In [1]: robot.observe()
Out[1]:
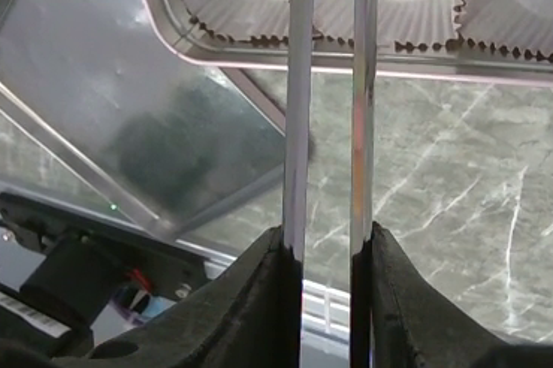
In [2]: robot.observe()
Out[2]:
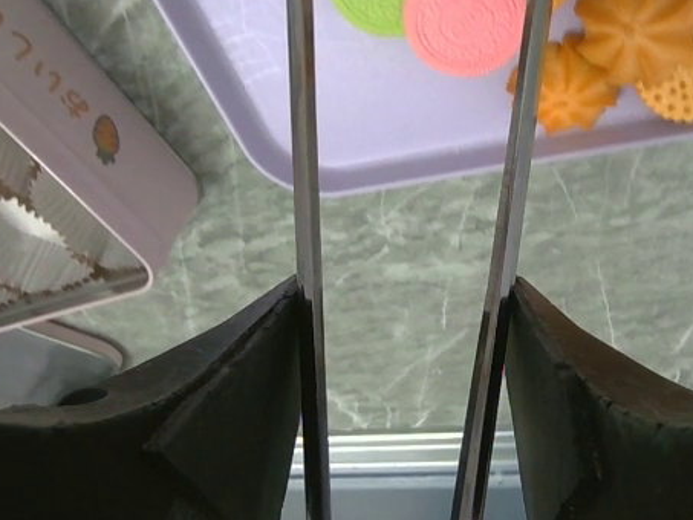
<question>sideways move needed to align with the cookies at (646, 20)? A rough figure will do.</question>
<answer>8cm right.</answer>
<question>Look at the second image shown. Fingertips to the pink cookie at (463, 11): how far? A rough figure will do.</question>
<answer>Roughly 11cm.</answer>
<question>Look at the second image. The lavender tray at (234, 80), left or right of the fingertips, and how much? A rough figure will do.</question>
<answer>8cm left.</answer>
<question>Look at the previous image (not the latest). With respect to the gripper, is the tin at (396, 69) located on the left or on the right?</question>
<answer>Right.</answer>
